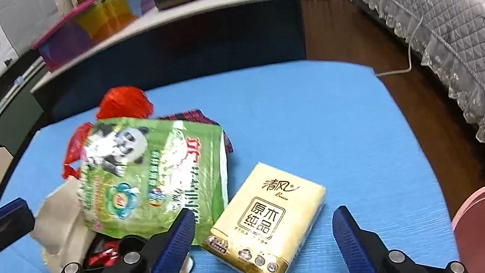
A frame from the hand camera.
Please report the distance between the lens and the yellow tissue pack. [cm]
13.1
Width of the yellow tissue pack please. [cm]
5.3
